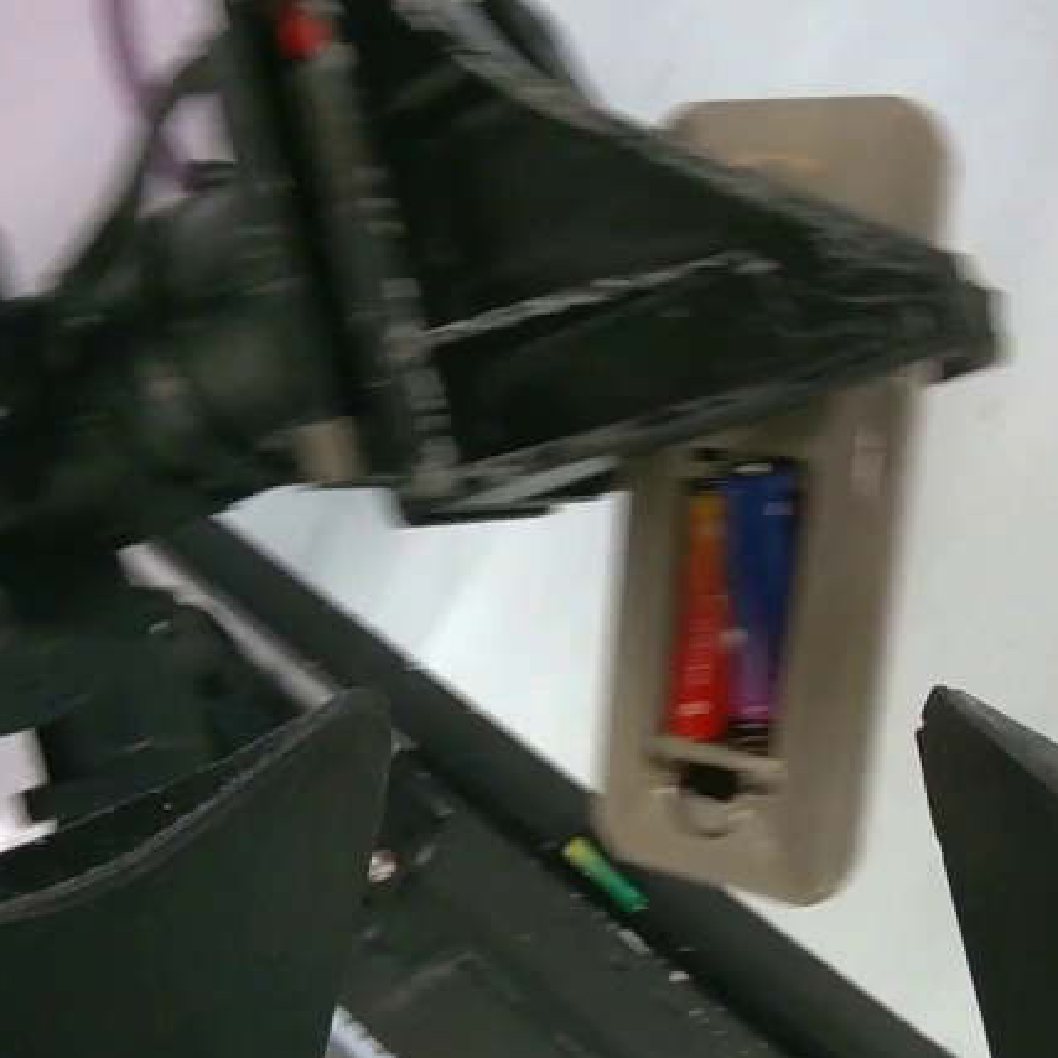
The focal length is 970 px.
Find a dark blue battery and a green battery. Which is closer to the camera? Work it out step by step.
Dark blue battery: at (761, 595), depth ≈ 16.8 cm
Green battery: at (600, 875), depth ≈ 44.4 cm
Compare the depths: 16.8 < 44.4
Closer: dark blue battery
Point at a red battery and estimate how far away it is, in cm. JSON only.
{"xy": [697, 615], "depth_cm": 17.4}
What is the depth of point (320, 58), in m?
0.150
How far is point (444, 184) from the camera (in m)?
0.156
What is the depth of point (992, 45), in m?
0.436
